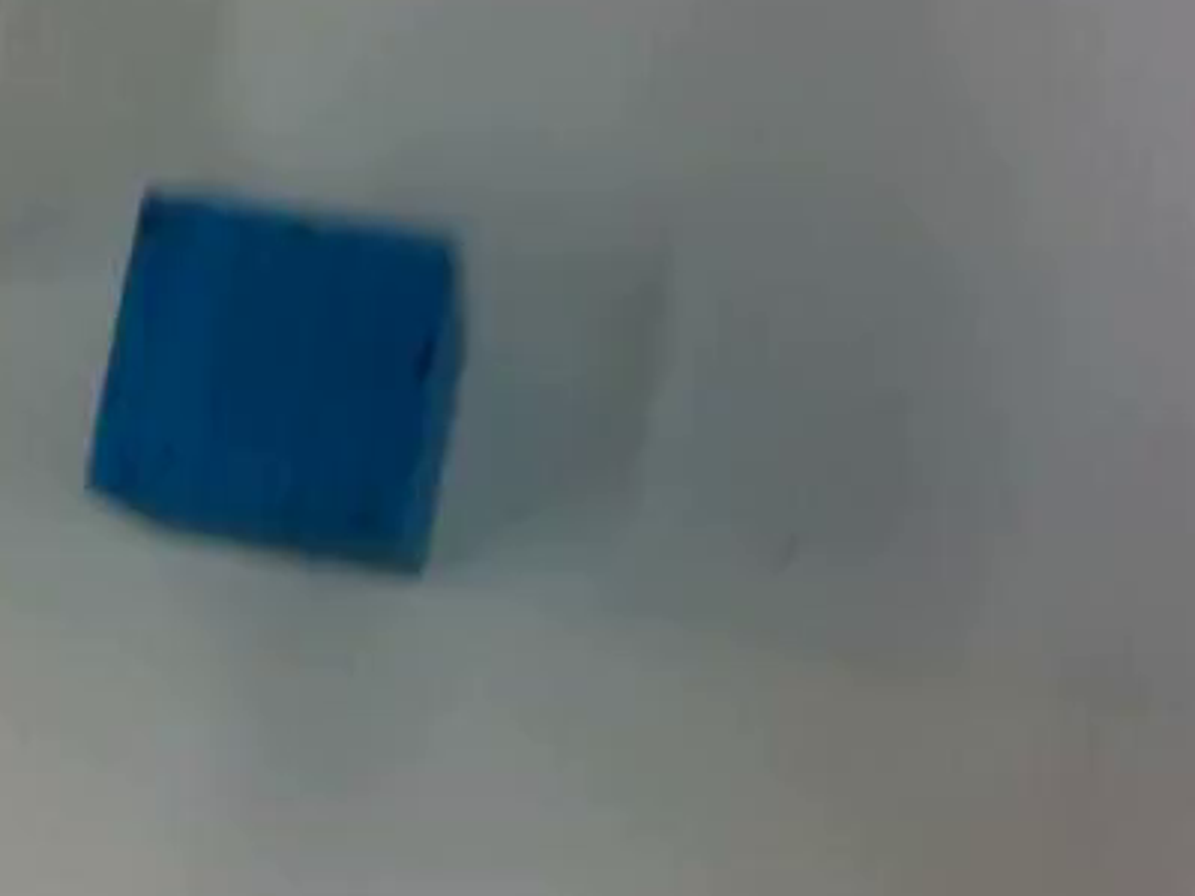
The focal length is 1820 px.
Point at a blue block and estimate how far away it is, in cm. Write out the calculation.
Location: (277, 397)
Opposite edges: (253, 539), (310, 218)
Span in pixels = √((310 - 253)² + (539 - 218)²) = 326 px
True span ≈ 5.0 cm
Distance = focal length · true span / span in pixels = 1820 · 5.0 / 326 = 27.9 cm
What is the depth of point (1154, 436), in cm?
31.0
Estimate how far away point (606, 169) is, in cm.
32.8
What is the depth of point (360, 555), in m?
0.294
